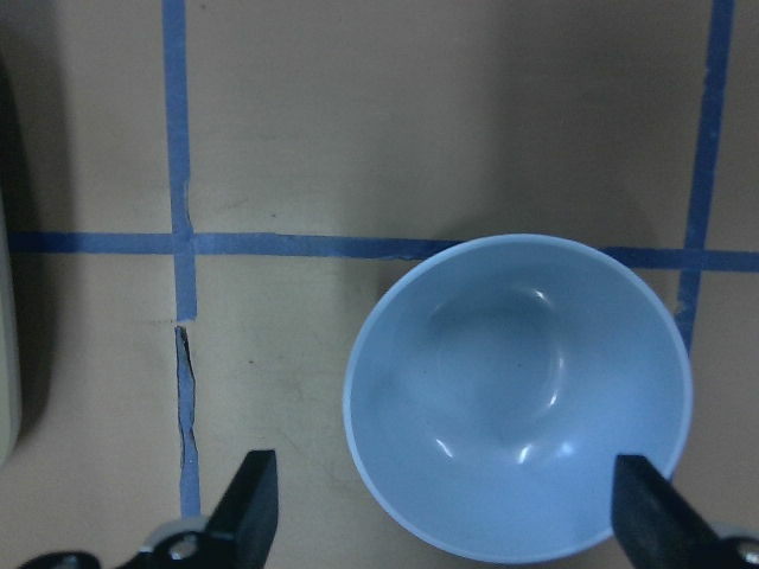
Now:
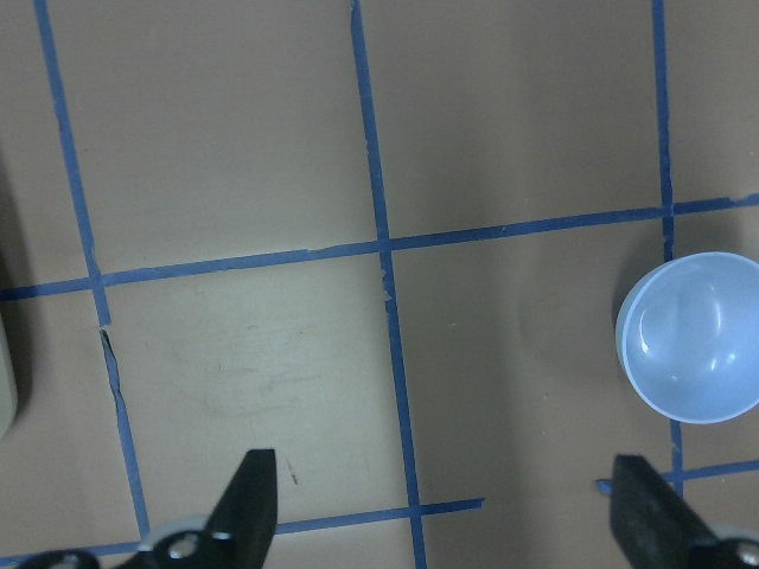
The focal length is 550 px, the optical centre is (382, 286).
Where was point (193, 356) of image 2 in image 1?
[325, 394]
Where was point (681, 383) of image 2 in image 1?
out of view
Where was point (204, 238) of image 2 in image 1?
[383, 199]
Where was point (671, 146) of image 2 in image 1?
out of view
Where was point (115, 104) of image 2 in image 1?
out of view
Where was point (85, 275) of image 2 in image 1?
[167, 230]
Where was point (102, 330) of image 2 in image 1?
[180, 326]
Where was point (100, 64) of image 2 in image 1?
out of view
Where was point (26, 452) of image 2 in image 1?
[25, 500]
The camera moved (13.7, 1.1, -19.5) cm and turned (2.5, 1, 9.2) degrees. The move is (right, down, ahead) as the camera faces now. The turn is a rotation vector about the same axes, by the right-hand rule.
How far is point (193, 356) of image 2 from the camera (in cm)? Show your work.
Same point in image 1: (325, 394)
Lens distortion: small
Without the rotation = (325, 394) rotated by (-2.5, -1, -9.2) degrees = (335, 428)
Shift in x = 335 - 193 = 142 px
Pixels from centre = 335 - 382 = -47 px
Depth = (focal length * move right - pixels from centre * move ahead) / shift = (550 * 13.7 - (-47) * (-19.5)) / 142 = (7535 - 916.5) / 142 = 6618.5 / 142 = 46.6 cm
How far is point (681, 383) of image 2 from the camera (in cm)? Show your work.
Same point in image 1: out of view, so can't triangulate
Depth by eye: about 46.7 cm
